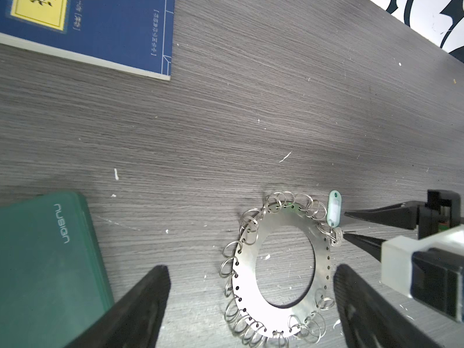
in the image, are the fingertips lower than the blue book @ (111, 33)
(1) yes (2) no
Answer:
1
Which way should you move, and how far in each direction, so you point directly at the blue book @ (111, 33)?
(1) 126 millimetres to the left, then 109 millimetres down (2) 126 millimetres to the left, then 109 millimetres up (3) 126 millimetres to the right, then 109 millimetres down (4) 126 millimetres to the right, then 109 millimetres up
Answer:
2
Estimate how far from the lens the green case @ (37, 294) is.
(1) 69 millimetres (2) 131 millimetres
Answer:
2
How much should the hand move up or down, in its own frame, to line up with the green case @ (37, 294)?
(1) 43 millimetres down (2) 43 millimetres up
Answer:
1
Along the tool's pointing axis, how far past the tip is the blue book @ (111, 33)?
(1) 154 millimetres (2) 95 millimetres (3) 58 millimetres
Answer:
1
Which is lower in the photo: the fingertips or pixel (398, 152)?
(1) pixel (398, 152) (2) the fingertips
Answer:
2
